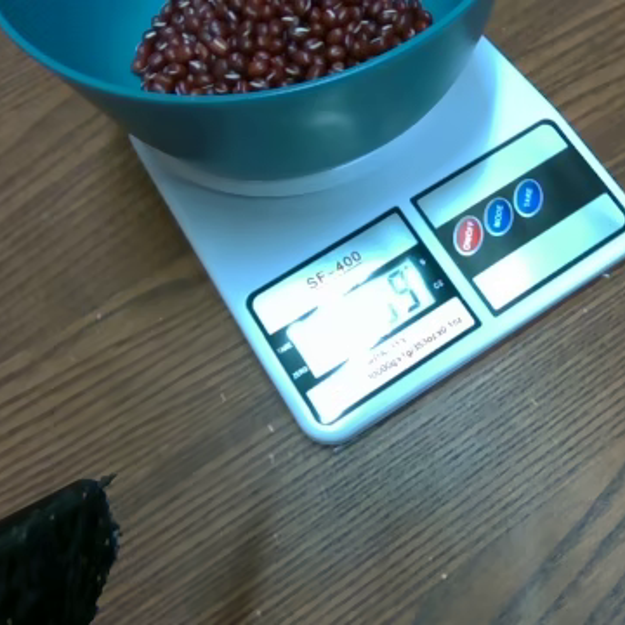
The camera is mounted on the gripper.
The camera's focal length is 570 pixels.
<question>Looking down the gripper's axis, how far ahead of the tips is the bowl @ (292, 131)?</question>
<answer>3.4 inches</answer>
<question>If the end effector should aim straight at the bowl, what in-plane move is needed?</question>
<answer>Left by 1.0 inches / up by 2.0 inches</answer>
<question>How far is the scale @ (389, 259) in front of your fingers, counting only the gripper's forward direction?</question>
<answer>5.0 inches</answer>
